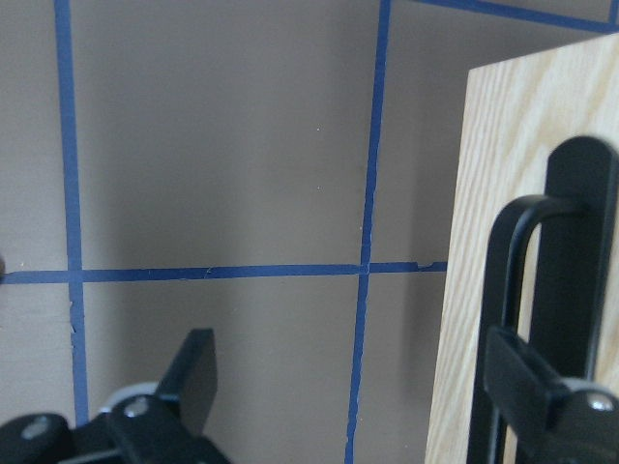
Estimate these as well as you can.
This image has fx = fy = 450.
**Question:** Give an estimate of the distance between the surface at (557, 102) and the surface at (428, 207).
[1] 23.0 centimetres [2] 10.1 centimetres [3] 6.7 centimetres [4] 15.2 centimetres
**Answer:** [1]

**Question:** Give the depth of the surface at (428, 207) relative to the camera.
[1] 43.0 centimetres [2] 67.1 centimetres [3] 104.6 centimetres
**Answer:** [1]

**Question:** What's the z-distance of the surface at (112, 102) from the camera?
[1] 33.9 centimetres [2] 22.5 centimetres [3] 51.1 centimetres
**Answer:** [1]

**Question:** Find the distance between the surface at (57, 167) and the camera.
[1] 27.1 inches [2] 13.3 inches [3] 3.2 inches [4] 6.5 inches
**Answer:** [2]

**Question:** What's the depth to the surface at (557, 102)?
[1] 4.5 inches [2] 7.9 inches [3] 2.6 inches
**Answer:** [2]

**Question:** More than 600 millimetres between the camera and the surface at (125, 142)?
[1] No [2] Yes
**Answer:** [1]

